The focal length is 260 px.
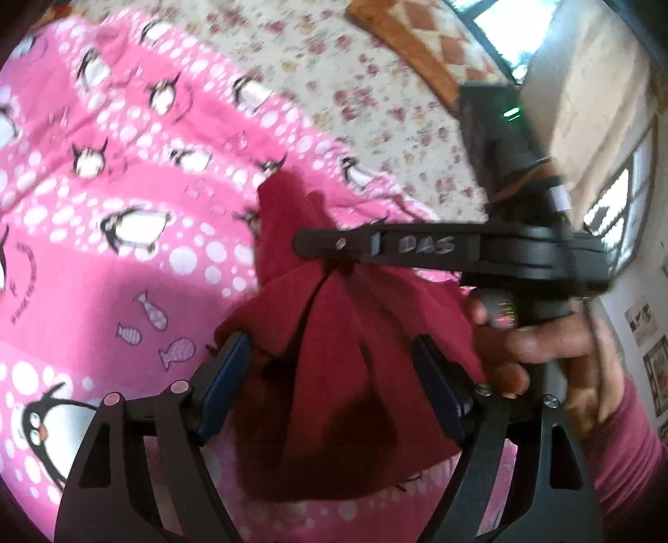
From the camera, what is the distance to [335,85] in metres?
0.318

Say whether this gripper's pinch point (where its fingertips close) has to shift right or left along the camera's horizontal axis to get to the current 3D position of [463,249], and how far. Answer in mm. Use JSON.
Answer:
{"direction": "right", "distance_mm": 49}

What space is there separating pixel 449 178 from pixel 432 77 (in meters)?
0.215

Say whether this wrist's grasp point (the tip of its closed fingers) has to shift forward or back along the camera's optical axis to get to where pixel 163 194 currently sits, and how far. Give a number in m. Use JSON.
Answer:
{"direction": "forward", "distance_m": 0.041}

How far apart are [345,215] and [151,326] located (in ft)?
1.023

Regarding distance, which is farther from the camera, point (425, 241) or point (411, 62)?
point (411, 62)

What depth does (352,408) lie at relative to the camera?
0.436 feet

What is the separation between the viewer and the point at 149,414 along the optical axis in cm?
6.0

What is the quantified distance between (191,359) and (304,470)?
79 mm

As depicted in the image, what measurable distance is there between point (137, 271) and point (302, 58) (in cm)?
37.3

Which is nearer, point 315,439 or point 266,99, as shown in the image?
point 315,439

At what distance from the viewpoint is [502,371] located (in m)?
0.111

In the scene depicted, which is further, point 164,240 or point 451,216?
point 451,216

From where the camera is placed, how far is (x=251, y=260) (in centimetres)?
19.4

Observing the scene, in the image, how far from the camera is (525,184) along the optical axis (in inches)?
3.23

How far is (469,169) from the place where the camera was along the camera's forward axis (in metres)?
0.483

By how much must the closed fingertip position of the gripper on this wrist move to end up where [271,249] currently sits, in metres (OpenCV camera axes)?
(-0.041, -0.052, 0.045)

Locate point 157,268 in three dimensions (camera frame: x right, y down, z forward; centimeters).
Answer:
(-10.2, -0.3, 12.7)

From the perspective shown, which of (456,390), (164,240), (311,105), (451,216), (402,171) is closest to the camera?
(456,390)

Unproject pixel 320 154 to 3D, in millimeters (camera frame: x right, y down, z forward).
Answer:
(-13, -159, 320)

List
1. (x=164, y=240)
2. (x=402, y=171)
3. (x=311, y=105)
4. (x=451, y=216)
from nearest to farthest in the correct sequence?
(x=164, y=240) → (x=311, y=105) → (x=402, y=171) → (x=451, y=216)

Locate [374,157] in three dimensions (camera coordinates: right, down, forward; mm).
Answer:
(71, -189, 384)

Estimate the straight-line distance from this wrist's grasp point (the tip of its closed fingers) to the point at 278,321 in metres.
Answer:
0.028

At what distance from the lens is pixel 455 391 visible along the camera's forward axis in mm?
73

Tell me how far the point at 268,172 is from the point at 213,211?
13.8 cm

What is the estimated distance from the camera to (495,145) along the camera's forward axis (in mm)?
90
